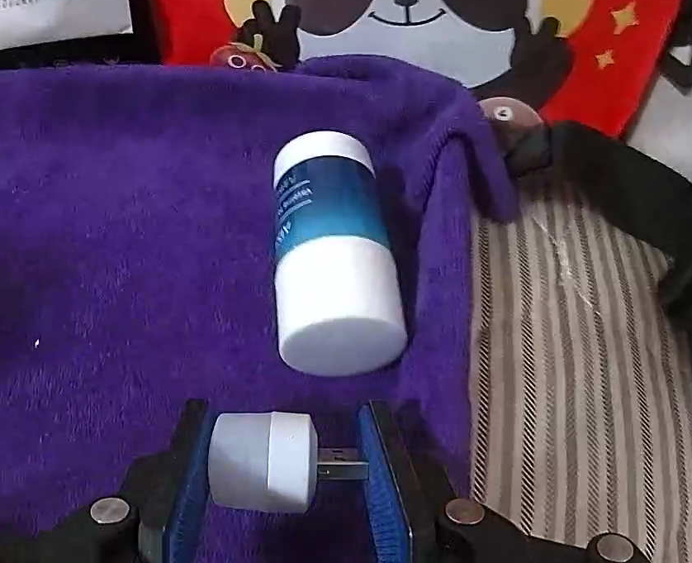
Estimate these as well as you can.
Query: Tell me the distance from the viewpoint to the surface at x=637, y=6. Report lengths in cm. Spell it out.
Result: Sixteen centimetres.
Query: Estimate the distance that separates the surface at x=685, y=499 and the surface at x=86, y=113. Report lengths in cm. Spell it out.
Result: Twenty-nine centimetres.
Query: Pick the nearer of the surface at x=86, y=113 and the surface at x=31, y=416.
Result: The surface at x=31, y=416.
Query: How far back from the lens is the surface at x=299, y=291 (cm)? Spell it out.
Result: Fourteen centimetres.
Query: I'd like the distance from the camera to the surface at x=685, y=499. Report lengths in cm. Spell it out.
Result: Fourteen centimetres.
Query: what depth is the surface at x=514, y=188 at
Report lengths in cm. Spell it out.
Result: Twenty-one centimetres.
